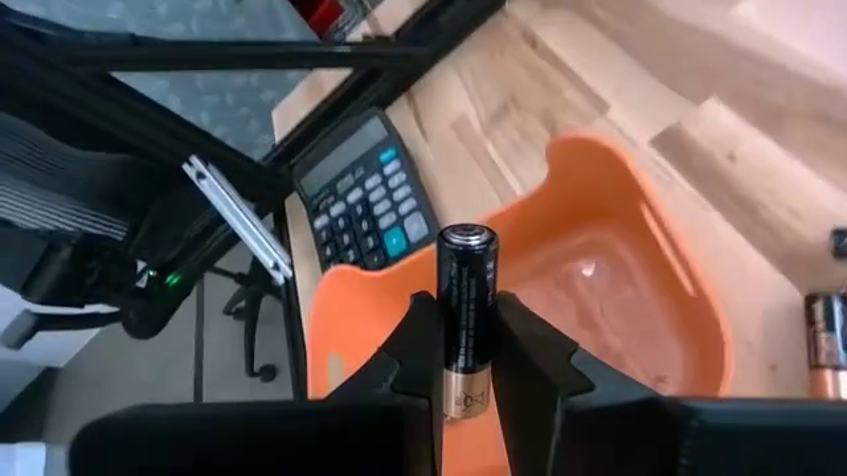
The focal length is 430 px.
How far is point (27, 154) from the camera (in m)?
0.444
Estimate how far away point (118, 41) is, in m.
0.351
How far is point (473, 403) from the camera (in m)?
0.102
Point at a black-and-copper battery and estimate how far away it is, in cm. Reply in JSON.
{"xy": [469, 245], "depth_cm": 9.0}
